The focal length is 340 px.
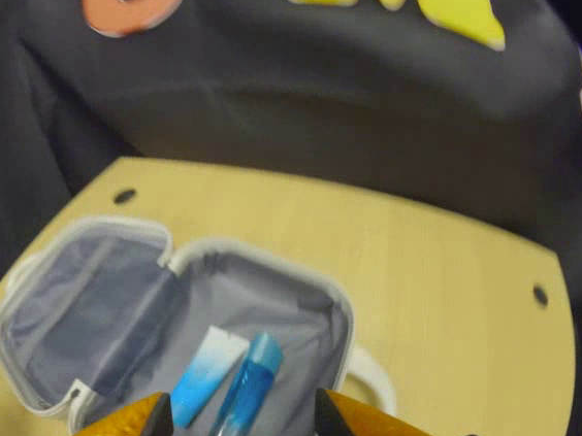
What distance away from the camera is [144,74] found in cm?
56.9

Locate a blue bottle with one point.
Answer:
(247, 394)

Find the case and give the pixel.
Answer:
[297,346]

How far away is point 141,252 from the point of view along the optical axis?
1.162ft

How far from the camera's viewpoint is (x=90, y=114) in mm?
589

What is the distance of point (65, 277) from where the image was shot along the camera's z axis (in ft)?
1.099

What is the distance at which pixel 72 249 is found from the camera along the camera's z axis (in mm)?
370

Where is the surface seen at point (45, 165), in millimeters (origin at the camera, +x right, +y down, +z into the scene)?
(-541, -168, 621)

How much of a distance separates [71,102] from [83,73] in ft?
0.249

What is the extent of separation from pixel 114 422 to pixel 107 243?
0.324 meters

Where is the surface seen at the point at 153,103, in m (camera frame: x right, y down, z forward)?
(-0.259, -0.274, 0.609)

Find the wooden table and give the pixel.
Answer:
(446, 271)

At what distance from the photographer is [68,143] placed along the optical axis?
24.07 inches

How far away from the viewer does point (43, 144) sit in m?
0.588

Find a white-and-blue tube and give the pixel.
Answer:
(208,375)

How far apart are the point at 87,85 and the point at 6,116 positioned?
20.6 cm

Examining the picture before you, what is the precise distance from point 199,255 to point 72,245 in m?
0.188

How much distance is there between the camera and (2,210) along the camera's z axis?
640 millimetres
